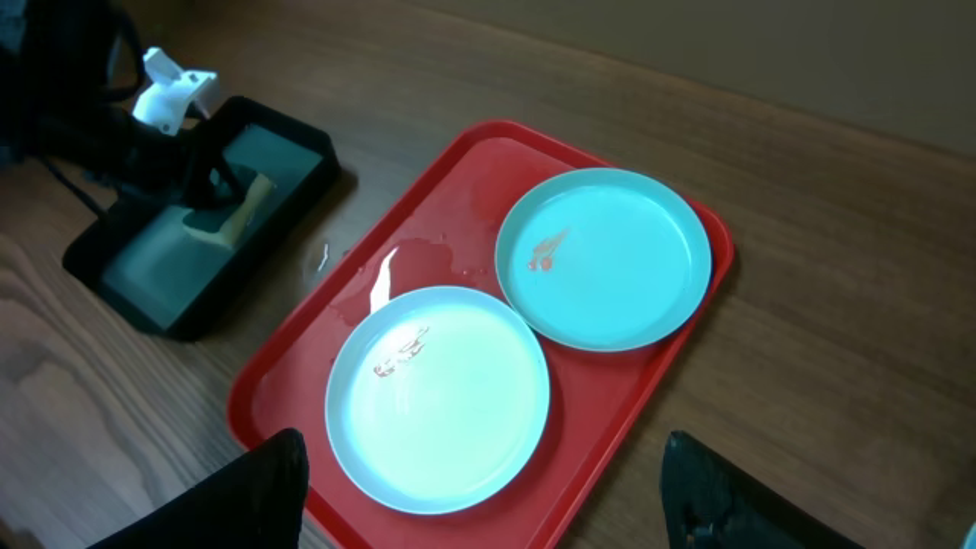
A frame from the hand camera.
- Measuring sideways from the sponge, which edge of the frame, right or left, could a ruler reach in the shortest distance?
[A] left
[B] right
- A
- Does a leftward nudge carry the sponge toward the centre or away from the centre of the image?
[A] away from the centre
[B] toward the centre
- A
